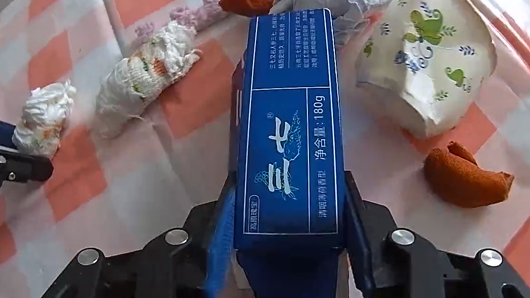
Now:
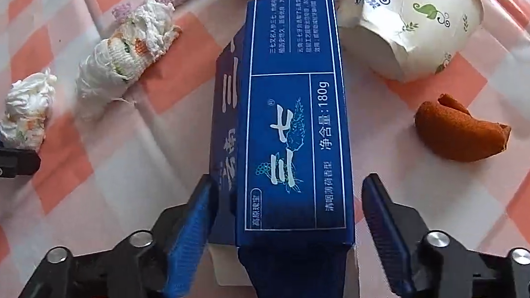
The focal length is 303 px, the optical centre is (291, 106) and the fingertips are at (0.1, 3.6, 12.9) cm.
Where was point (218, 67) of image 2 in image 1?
[233, 88]
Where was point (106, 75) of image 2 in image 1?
[124, 92]
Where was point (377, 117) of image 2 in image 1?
[391, 165]
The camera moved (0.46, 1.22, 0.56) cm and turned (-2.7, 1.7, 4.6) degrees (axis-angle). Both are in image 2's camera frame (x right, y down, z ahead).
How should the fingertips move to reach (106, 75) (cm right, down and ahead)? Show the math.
In image 1: (124, 92)
Lens distortion: too large to triangulate
Depth ≈ 14.7 cm
Right of the camera ≈ -10.4 cm
Down from the camera ≈ -1.7 cm
Offset = (right, down, depth) - fingertips = (-10.4, -1.7, 14.7) - (0.1, 3.6, 12.9) = (-10.5, -5.3, 1.8) cm
Is that point where the fingertips would close? no
